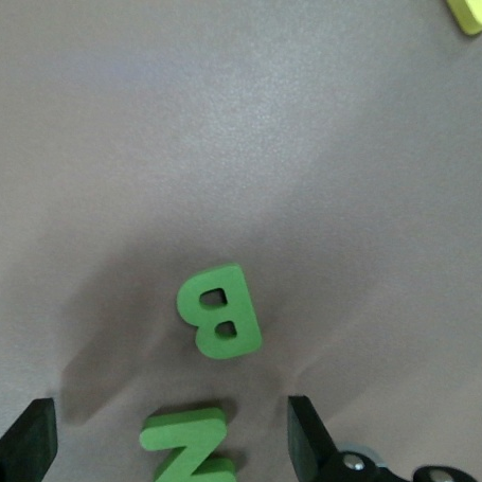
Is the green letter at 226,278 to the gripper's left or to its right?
Hmm, right.
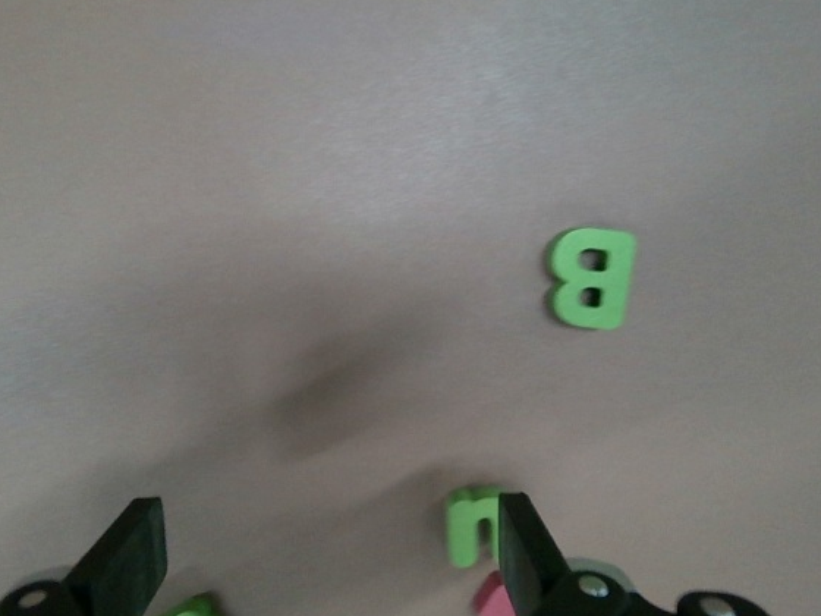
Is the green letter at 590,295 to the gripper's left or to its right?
Hmm, right.
